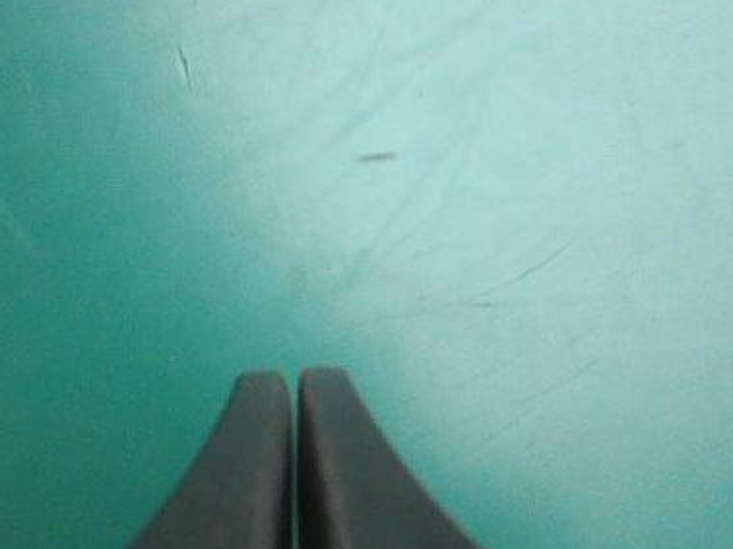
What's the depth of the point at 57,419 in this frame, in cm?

Approximately 21.2 cm.

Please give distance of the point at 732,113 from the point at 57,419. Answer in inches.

Looks like 6.5 in.

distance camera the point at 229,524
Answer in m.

About 0.083 m.

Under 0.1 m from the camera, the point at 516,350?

No

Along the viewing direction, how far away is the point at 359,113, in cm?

The camera is 22.0 cm from the point at 359,113.

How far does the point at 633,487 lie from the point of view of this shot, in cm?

The point at 633,487 sits about 21.4 cm away.

